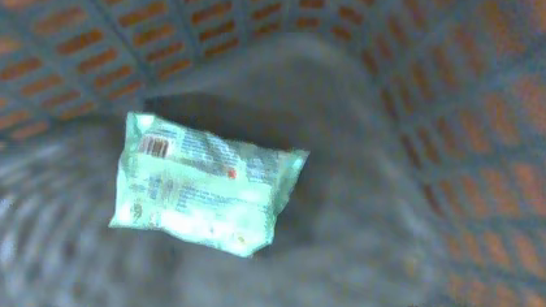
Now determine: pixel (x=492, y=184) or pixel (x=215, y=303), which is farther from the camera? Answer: pixel (x=215, y=303)
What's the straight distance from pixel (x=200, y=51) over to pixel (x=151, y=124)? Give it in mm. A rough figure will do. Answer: 60 millimetres
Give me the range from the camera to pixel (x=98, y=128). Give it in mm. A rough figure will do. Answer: 305 millimetres
